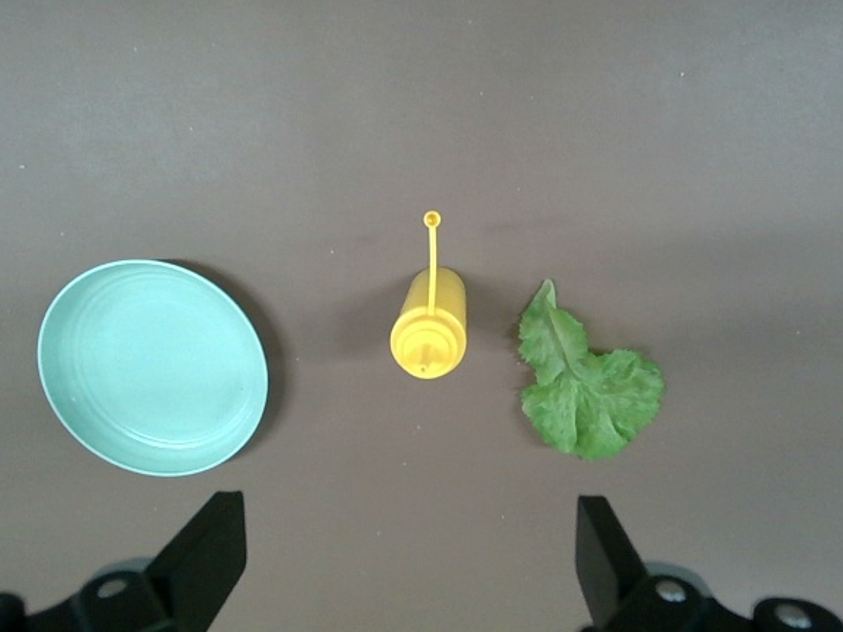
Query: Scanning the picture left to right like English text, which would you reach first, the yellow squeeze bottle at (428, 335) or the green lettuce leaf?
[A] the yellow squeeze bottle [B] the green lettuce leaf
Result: A
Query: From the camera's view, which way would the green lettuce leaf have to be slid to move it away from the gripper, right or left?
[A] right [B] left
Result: A
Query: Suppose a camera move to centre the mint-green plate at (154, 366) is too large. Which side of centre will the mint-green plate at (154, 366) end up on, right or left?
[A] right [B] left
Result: A
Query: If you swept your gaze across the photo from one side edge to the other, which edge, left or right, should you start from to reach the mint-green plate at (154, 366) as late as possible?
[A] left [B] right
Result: B
